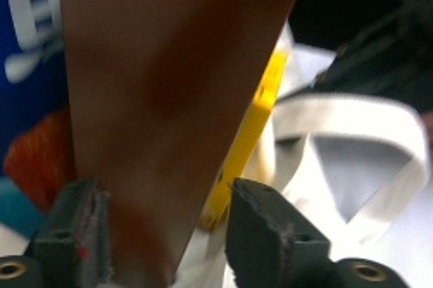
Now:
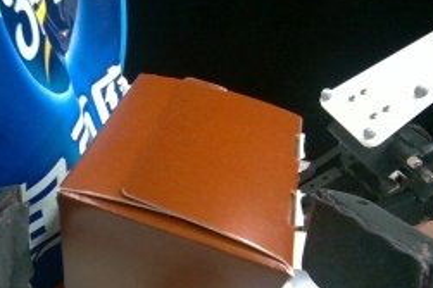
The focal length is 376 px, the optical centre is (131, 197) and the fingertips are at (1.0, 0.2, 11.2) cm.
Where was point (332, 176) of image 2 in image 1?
[383, 45]
